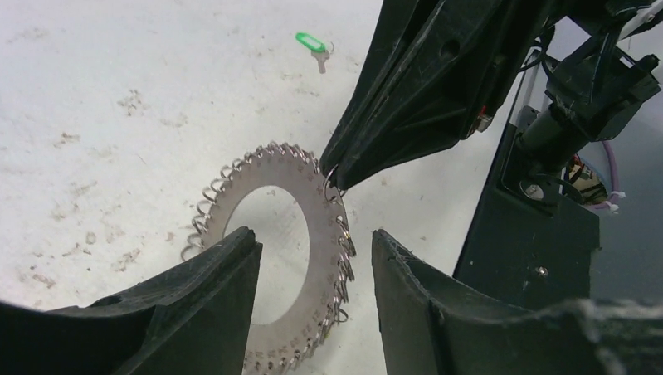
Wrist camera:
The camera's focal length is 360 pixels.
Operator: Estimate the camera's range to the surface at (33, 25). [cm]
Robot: 38 cm
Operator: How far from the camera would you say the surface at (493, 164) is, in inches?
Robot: 18 in
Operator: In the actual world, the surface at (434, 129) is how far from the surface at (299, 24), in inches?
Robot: 16 in
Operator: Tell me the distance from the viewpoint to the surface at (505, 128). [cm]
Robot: 50 cm
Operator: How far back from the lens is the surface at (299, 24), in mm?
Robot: 521 mm
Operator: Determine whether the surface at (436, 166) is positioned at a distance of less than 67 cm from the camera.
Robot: yes
